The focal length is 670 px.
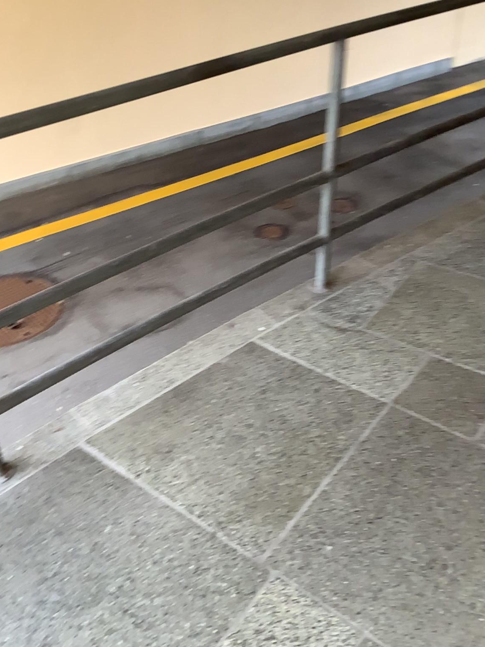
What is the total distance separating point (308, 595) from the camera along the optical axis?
1.55 metres

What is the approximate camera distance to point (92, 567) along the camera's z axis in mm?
1624

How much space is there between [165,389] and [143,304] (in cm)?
191

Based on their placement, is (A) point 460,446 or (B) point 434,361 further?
(B) point 434,361

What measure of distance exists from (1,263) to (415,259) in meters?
2.73

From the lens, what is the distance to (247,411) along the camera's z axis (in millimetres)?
2047

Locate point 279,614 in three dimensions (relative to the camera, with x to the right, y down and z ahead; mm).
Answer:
(83, 655, 1519)

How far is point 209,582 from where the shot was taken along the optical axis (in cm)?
159

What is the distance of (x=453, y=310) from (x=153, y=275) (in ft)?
7.57

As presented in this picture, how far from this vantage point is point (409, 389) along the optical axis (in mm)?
2105

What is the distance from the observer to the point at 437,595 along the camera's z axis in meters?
1.55

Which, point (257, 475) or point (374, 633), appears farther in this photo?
point (257, 475)

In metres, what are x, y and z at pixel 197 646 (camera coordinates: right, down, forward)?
(-0.10, 0.70, 1.46)

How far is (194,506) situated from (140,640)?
371 mm

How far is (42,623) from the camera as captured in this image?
1511mm

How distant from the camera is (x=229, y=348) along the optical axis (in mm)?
2302

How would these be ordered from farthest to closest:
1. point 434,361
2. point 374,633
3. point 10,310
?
1. point 434,361
2. point 10,310
3. point 374,633

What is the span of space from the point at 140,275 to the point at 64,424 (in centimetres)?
243

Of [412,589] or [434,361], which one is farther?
[434,361]

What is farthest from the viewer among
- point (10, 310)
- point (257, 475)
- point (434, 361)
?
point (434, 361)

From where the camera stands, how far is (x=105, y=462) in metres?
1.89

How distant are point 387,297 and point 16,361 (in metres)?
2.08

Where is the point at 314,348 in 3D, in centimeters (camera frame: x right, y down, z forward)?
(24, 8, 228)
